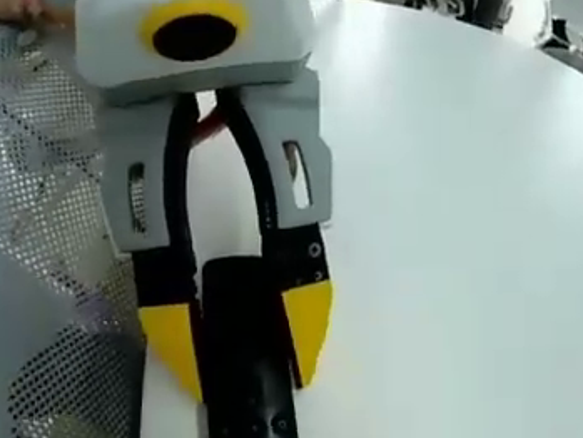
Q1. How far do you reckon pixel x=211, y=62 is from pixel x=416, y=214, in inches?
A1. 6.7 inches

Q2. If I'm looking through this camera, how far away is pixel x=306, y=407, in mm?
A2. 144 millimetres

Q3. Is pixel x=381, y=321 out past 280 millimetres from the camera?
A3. No

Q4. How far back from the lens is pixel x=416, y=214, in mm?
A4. 225 millimetres

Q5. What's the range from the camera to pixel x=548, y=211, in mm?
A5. 247 millimetres

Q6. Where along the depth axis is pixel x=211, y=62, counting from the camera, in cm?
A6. 10.0 centimetres

